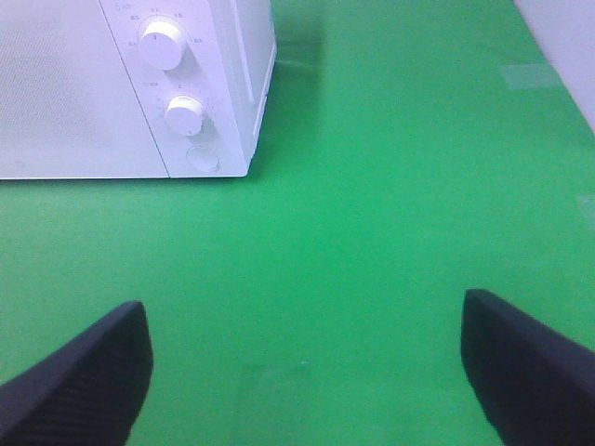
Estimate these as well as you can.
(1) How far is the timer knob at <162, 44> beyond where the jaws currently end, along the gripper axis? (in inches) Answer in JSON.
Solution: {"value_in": 12.5}
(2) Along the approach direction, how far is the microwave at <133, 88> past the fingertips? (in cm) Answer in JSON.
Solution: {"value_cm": 36.2}
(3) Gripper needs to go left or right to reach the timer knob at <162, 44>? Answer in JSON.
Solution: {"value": "left"}
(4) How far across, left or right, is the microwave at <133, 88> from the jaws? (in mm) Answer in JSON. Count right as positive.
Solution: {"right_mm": -151}
